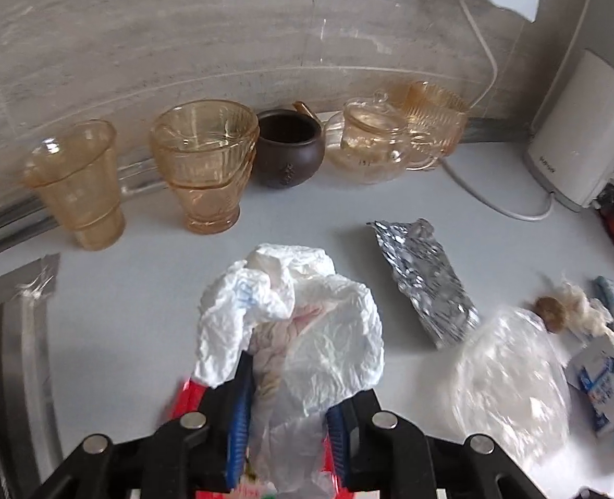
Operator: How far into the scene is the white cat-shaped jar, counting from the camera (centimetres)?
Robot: I can't find the white cat-shaped jar in this picture.
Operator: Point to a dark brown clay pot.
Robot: [290, 149]
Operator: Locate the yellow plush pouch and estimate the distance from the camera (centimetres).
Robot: I can't tell, because I don't see any yellow plush pouch.
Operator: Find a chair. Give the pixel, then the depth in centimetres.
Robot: No chair in view, so I can't say.
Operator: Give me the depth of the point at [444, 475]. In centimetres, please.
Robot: 5.8cm or so.
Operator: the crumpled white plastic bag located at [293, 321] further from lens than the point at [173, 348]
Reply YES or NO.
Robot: NO
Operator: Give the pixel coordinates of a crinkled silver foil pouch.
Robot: [426, 277]
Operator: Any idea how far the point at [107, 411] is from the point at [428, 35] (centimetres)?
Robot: roughly 44.8cm
